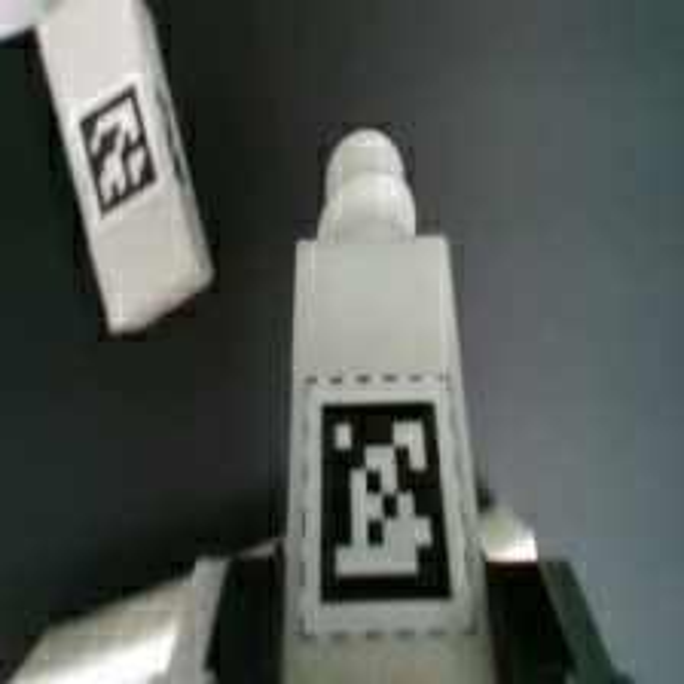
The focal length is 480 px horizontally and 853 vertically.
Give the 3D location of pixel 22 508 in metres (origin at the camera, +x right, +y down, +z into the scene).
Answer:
(-0.130, 0.039, 0.194)

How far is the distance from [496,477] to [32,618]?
0.197 m

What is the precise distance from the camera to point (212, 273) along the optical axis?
0.196 meters

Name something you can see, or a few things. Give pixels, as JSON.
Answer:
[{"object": "held leg", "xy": [380, 398]}]

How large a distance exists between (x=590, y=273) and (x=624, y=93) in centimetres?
4.8

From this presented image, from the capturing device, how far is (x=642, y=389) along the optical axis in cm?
22.1

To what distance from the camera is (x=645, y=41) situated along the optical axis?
0.217 metres

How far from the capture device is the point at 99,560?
198mm

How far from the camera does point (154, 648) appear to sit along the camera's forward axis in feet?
0.626

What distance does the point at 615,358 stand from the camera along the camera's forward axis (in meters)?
0.219

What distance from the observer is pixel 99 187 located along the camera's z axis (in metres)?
0.176

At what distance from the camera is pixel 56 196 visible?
7.62 inches

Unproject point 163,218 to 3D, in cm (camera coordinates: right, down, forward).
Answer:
(-6.8, -2.5, 17.8)

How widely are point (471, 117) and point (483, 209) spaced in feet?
0.074

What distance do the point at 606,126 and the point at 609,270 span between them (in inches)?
1.42
